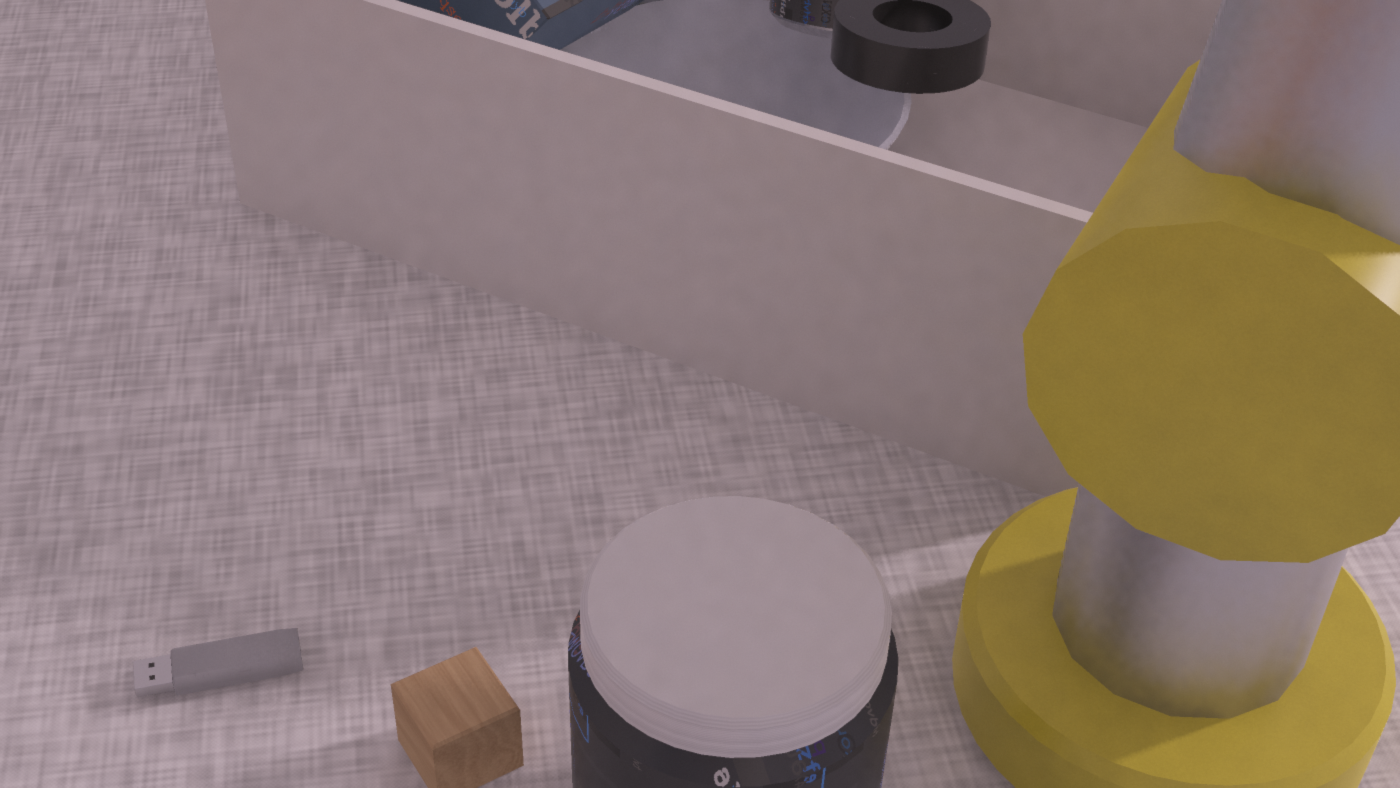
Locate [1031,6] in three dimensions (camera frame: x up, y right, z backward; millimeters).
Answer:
(178, 153, -829)

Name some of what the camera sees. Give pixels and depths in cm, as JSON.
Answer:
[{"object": "jar", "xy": [731, 653], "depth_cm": 44.8}, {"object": "block", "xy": [458, 723], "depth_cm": 53.3}]

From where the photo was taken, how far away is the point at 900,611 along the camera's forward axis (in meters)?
0.610

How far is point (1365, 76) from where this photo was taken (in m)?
0.391

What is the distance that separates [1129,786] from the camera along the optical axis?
20.43 inches

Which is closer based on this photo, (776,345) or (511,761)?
(511,761)

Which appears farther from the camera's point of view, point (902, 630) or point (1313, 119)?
point (902, 630)

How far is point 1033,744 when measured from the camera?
534mm

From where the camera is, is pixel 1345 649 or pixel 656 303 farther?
pixel 656 303

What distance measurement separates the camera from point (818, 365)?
0.670 m

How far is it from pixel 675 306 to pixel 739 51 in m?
0.196

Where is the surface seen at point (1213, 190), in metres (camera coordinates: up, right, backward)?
(0.048, 0.121, -0.423)

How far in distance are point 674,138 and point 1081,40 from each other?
0.273m

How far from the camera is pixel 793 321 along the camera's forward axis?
26.11 inches

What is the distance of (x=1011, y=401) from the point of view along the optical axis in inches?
25.01

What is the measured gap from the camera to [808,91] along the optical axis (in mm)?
824

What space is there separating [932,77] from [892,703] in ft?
1.019

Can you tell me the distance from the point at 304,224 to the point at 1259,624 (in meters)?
0.438
